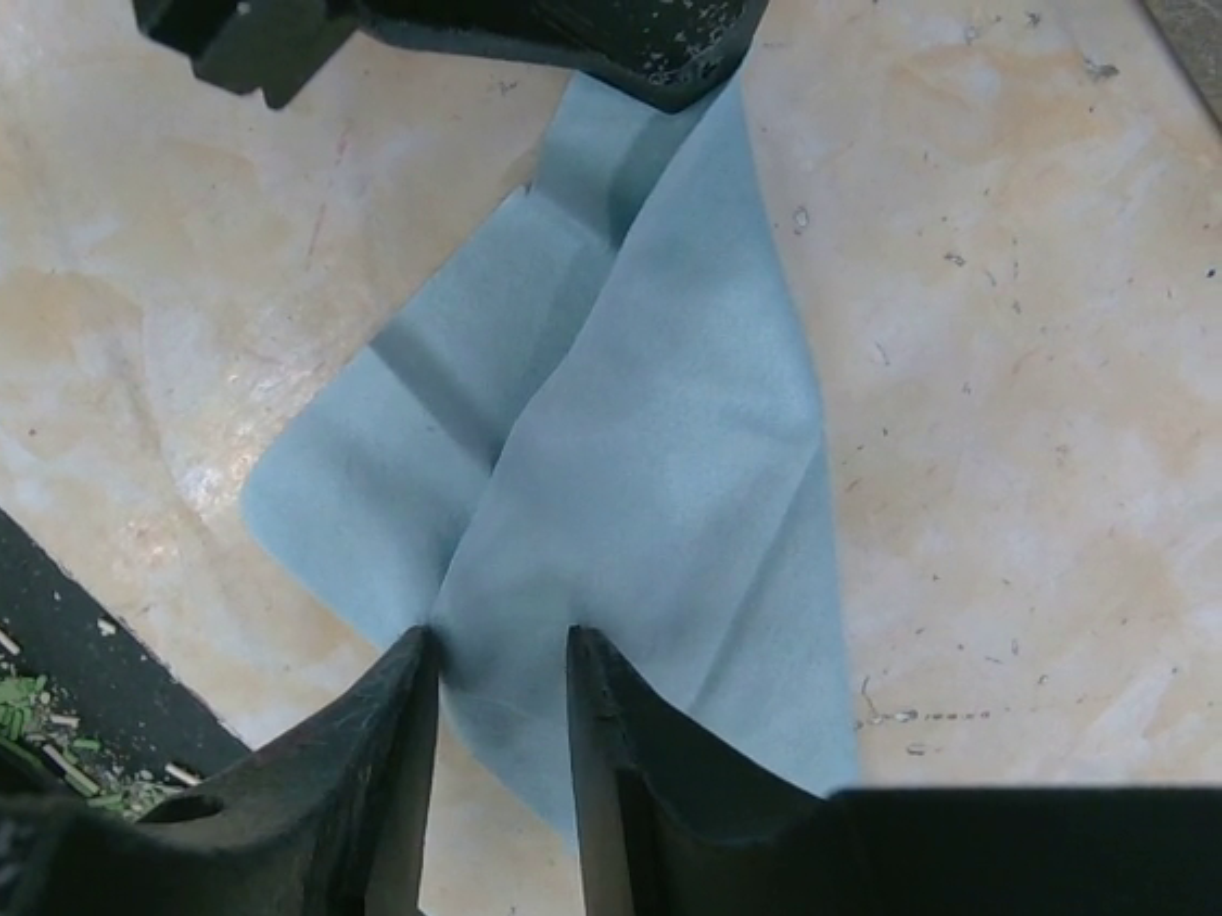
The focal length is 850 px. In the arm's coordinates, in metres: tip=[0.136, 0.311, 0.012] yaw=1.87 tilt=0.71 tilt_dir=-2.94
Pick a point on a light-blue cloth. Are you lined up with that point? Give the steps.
Light-blue cloth: pixel (578, 433)
Going straight down, the gripper lands at: (505, 642)
Offset right in the image ≈ 0.012 m
Offset up in the image ≈ 0.037 m
Image right, in the arm's axes = (cos(yaw), sin(yaw)) = (cos(1.87), sin(1.87)) = (-0.295, 0.956)
Image up, in the arm's axes = (-sin(yaw), cos(yaw)) = (-0.956, -0.295)
Move = offset right × image right + offset up × image up = 0.012 × (-0.295, 0.956) + 0.037 × (-0.956, -0.295) = (-0.039, 0.001) m
New position = tip + move = (0.136, 0.311) + (-0.039, 0.001) = (0.097, 0.312) m
Length of the move = √((-0.039)² + 0.001²) = 0.039 m
Lined up (within 0.02 m)? 0.039 ≥ 0.02, so no
